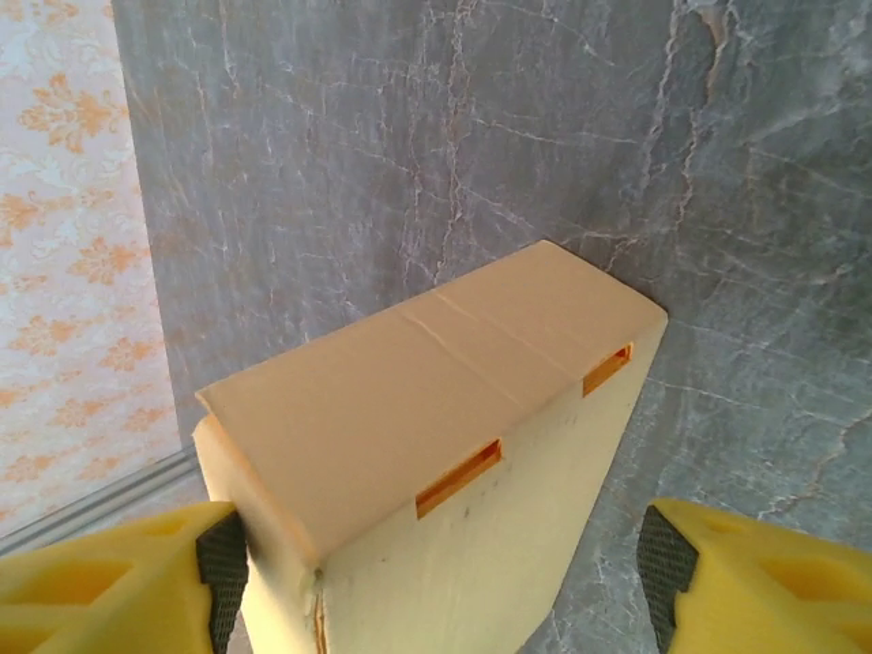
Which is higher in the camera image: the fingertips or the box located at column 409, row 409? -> the box located at column 409, row 409
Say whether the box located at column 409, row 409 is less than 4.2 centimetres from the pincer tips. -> yep
